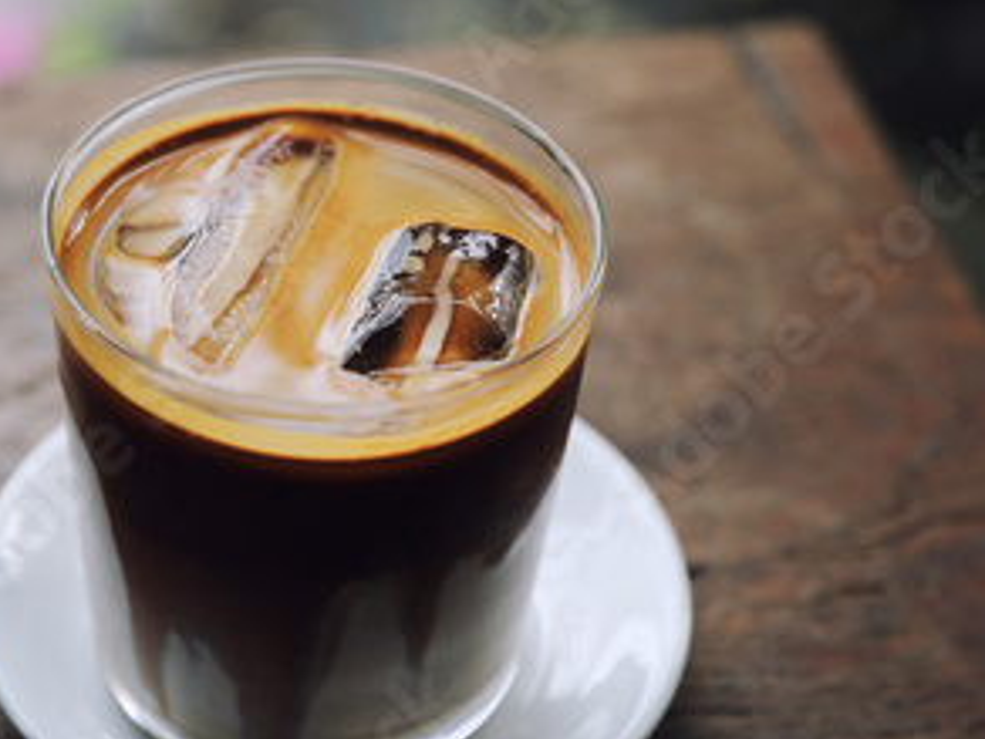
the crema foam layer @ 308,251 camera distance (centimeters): 44.5
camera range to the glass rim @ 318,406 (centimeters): 39.8
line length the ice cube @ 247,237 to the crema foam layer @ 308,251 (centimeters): 1.0
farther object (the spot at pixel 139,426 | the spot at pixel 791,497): spot at pixel 791,497
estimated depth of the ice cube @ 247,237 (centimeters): 44.4
